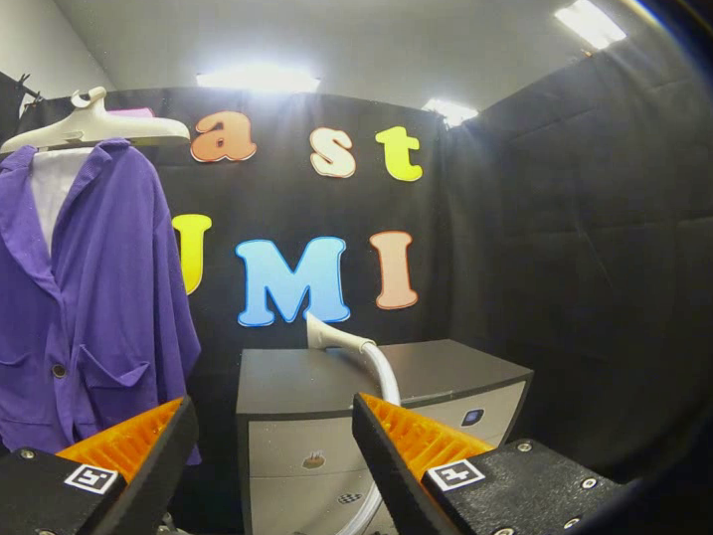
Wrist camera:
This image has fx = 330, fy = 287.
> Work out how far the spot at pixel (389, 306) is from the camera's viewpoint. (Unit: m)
Around 1.07 metres.
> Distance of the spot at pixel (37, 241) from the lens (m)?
Around 0.28 metres.
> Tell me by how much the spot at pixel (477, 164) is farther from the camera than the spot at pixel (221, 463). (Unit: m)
Around 0.30 metres.
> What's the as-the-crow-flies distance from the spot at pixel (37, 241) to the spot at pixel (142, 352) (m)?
Around 0.24 metres.
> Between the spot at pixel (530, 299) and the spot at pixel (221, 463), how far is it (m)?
Around 1.10 metres.
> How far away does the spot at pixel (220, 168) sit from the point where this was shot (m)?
Around 0.92 metres.
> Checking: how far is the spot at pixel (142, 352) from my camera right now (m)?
Around 0.34 metres.
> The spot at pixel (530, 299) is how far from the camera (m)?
Around 0.89 metres.
